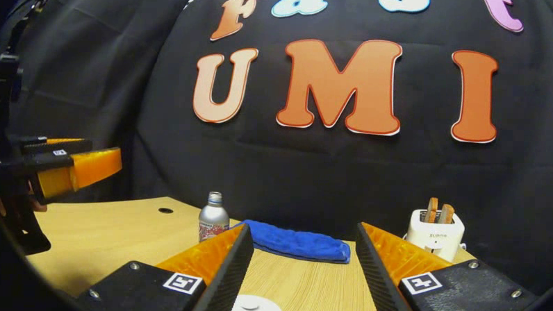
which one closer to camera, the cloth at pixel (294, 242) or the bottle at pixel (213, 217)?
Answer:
bottle
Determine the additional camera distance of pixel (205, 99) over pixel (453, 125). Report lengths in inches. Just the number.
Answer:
14.4
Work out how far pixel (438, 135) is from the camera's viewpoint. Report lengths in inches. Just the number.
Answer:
17.8
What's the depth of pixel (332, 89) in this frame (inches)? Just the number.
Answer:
22.9
